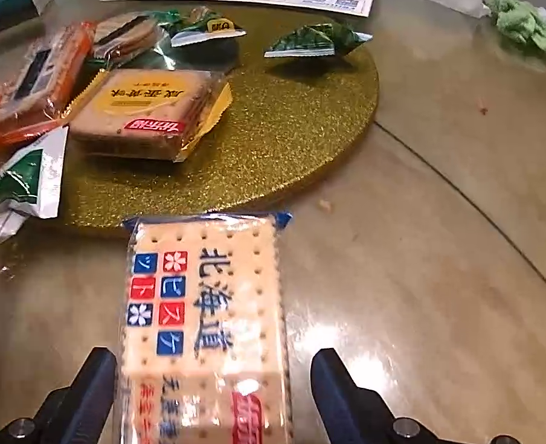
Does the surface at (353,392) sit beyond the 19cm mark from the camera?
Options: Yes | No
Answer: No
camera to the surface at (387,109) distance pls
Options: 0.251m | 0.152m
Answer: 0.251m
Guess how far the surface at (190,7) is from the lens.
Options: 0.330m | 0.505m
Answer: 0.330m
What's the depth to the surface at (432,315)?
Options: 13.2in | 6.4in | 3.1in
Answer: 6.4in
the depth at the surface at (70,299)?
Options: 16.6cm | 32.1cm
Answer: 16.6cm
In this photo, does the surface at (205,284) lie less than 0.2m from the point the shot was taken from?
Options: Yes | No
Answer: Yes
